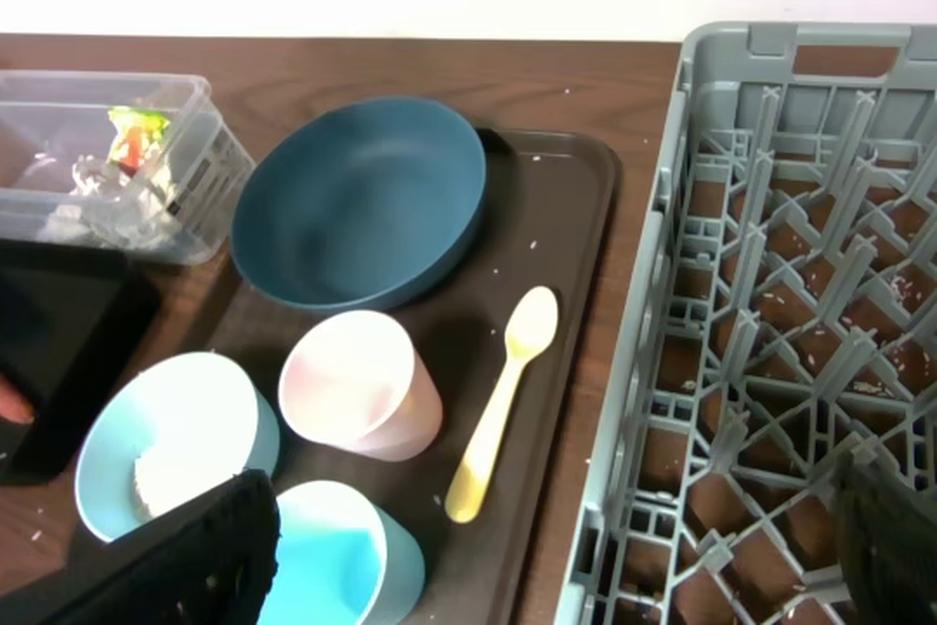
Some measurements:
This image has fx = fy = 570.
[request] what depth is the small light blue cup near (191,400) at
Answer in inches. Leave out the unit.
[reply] 14.9
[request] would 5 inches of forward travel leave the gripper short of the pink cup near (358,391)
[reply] Yep.
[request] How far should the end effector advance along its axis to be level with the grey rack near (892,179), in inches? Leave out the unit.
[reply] 12.6
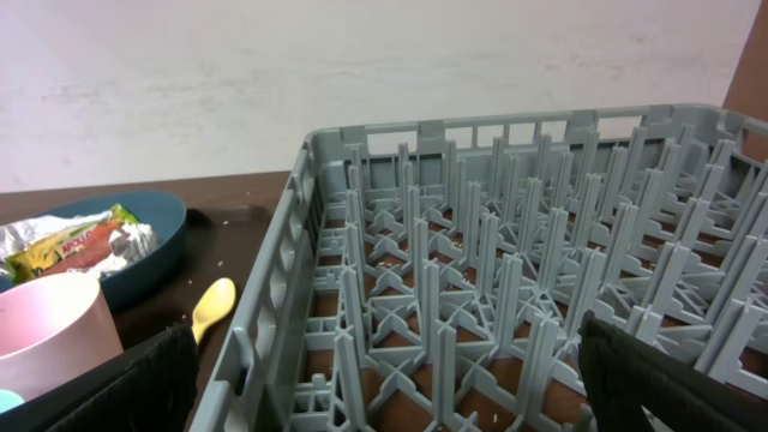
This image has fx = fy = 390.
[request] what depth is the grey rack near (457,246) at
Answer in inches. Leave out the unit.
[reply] 15.8
